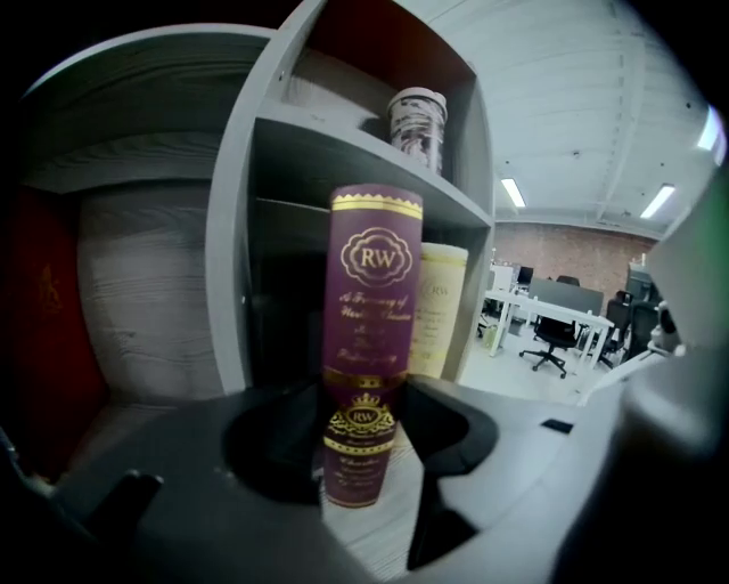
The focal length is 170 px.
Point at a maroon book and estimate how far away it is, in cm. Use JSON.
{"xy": [376, 228], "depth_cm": 7.2}
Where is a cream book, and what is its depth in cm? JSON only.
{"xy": [441, 262], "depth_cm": 12.1}
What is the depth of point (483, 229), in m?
0.183
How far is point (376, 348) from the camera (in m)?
0.077
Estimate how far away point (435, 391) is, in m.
0.067
